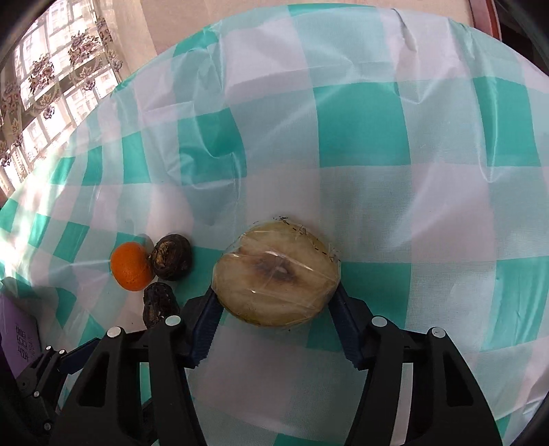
**Question:** What depth does the camera see the point at x=176, y=333 at in centimeters?
**Answer:** about 6.6 centimetres

**Question:** How much distance separates the camera from the dark fruits at x=159, y=304 in centimeters?
**Answer:** about 12.5 centimetres

**Question:** Is the point at x=217, y=118 more than 18 centimetres from where the picture was taken? Yes or no?
**Answer:** no

